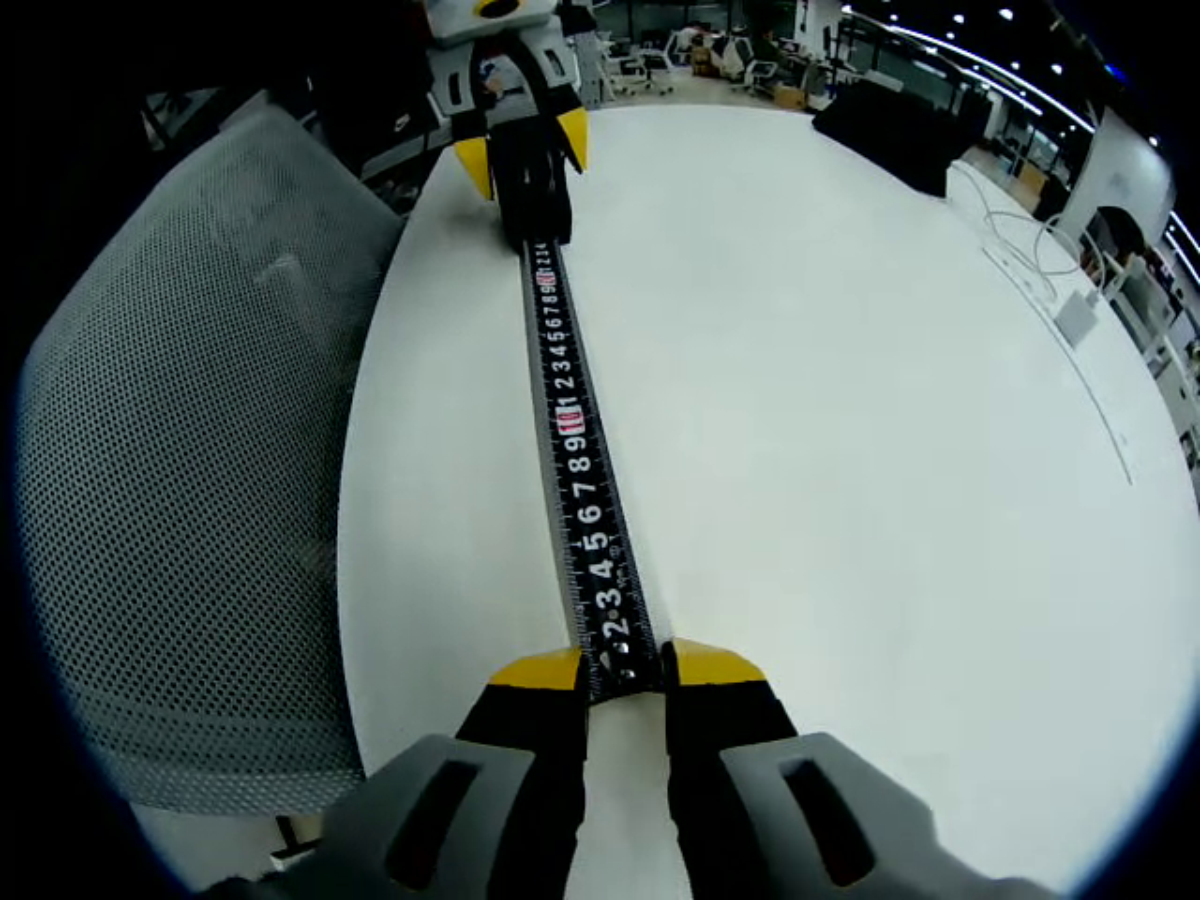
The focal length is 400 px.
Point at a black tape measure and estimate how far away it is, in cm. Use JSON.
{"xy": [597, 570], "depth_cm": 13.1}
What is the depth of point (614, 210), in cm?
25.7
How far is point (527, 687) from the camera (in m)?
0.081
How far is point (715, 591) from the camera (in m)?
0.137
